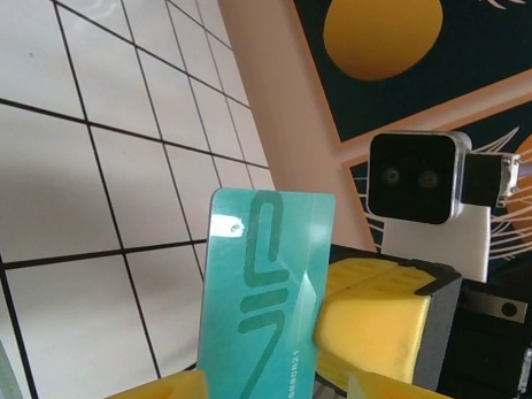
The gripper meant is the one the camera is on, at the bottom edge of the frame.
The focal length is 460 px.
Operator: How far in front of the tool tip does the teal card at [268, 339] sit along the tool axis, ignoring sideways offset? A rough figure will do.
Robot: Roughly 0.03 meters.
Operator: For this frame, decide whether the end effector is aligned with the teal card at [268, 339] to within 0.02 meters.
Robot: yes
